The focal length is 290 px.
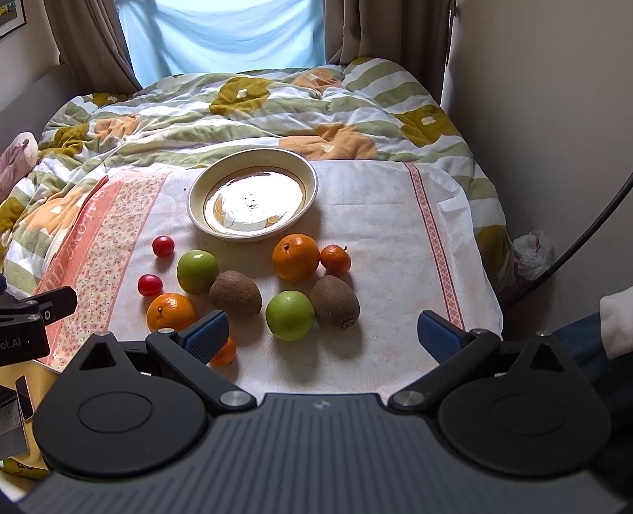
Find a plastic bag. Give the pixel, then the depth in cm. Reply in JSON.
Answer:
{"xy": [531, 253], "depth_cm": 70.4}

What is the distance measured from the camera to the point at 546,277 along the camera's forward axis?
50.8 cm

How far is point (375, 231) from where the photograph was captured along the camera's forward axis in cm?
41.9

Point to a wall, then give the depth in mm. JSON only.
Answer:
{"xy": [554, 118], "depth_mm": 590}

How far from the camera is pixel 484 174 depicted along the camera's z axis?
2.365 ft

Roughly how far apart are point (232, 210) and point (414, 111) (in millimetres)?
832

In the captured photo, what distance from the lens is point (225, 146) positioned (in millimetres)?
856

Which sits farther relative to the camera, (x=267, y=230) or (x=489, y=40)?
(x=489, y=40)

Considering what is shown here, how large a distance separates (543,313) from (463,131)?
2.884 ft

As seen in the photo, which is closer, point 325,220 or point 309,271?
point 309,271

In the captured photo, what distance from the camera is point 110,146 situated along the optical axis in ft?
3.075

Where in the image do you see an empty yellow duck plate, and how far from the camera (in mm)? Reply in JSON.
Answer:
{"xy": [309, 178], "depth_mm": 455}

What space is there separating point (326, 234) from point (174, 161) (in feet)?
2.343

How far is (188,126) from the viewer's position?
0.921 m

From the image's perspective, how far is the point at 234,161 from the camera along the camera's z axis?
1.599 ft

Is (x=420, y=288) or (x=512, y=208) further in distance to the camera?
(x=512, y=208)

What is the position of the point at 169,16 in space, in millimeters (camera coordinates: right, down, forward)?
(-839, -1270, 1113)

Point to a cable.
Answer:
[573, 253]

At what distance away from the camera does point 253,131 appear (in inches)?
35.89

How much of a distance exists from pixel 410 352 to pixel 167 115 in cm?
120.3

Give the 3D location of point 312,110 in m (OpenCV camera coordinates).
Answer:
(-0.024, -0.444, 0.923)
